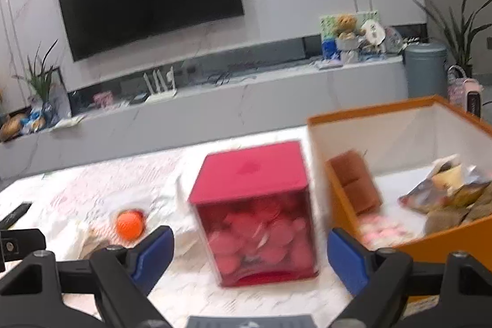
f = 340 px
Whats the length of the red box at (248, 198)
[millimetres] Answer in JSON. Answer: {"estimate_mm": 154}
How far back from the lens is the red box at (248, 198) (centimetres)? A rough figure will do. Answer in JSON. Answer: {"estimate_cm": 30}
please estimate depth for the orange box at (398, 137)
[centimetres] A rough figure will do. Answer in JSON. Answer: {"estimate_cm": 47}
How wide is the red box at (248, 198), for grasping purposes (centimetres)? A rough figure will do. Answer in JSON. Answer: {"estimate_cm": 11}
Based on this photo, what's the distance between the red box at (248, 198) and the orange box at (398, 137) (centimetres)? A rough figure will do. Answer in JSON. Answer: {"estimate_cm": 29}
